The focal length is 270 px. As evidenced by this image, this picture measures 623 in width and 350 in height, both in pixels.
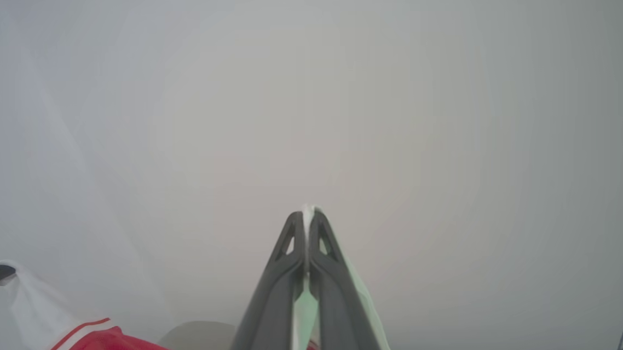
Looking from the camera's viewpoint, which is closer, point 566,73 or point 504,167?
point 566,73

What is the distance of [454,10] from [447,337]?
597 mm

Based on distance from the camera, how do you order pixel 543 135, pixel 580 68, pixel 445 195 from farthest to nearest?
pixel 445 195 > pixel 543 135 > pixel 580 68

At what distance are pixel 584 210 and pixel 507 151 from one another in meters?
0.148

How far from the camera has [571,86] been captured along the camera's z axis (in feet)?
1.081

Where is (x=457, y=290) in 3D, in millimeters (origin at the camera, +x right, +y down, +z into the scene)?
(276, 219, 519)

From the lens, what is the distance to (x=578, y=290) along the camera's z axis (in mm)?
447

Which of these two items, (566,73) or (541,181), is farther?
(541,181)

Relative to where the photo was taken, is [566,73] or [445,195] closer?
[566,73]

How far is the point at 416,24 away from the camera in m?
0.351

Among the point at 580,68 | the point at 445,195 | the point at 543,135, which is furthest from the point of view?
the point at 445,195

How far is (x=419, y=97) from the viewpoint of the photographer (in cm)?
39.0

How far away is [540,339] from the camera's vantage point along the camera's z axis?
19.64 inches

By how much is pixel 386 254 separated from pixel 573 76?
1.265ft

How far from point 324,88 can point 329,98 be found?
0.055ft

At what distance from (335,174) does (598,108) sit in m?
0.359

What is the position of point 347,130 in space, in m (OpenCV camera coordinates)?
(0.059, -0.072, 0.445)

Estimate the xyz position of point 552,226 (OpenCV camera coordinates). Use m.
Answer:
(0.377, 0.080, 0.424)

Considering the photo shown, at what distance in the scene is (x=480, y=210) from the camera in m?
0.450

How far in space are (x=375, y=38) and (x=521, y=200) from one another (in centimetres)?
33.4

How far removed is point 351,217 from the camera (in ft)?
1.688

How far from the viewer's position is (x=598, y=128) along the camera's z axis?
347 mm

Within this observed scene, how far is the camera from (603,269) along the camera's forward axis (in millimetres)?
422
